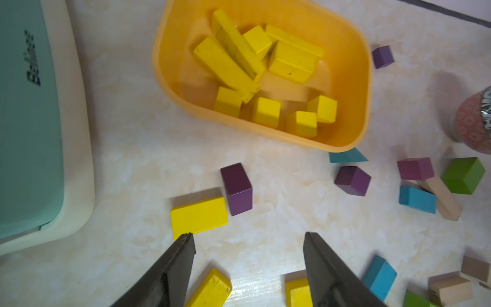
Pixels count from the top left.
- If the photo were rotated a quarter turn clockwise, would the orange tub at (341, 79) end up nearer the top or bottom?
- bottom
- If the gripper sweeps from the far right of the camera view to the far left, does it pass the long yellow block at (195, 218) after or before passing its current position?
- after
